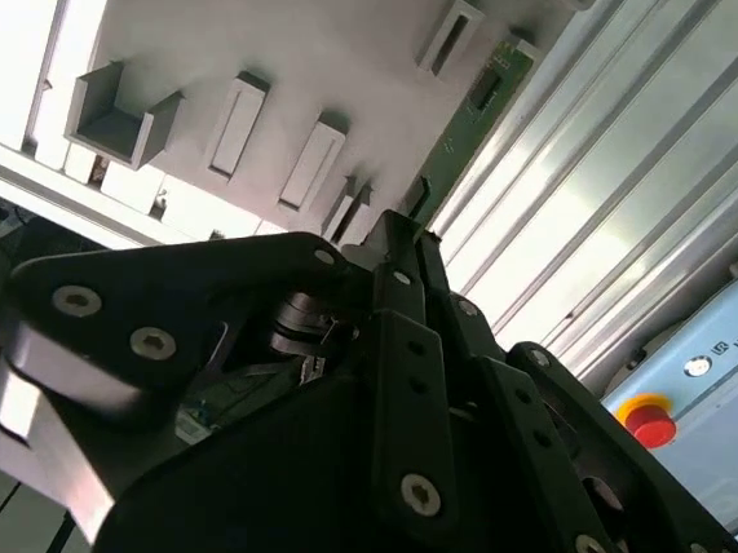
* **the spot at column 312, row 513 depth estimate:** 0.062 m
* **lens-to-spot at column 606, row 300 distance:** 0.355 m
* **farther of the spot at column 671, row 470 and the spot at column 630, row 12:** the spot at column 671, row 470
